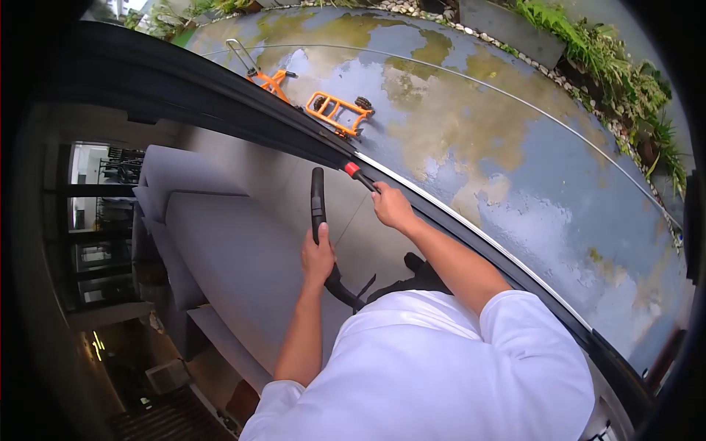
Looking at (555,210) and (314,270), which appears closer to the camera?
(314,270)

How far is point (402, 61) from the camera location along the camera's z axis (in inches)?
58.54

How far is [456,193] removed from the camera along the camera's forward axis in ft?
4.607

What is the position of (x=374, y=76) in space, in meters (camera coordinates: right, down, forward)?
(0.141, -1.263, 1.589)

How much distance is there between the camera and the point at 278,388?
301mm

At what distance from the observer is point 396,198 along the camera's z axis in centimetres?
47.6

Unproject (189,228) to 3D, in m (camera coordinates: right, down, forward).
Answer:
(-1.142, 0.005, 1.224)

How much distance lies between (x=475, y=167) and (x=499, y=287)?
4.208ft

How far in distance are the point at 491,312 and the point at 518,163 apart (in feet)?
4.866

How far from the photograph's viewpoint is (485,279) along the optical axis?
342 mm

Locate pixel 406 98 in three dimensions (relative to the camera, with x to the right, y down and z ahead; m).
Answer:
(0.376, -0.985, 1.498)

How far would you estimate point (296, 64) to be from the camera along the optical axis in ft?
6.092

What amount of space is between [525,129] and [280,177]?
80.81 inches

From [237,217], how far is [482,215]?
1.785m

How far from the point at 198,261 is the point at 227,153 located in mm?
919

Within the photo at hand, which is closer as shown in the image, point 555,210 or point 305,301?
point 305,301

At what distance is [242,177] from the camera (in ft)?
5.567

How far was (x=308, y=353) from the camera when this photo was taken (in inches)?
15.12

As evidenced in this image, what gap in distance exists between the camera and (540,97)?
1.113 meters

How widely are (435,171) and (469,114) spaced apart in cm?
52.3
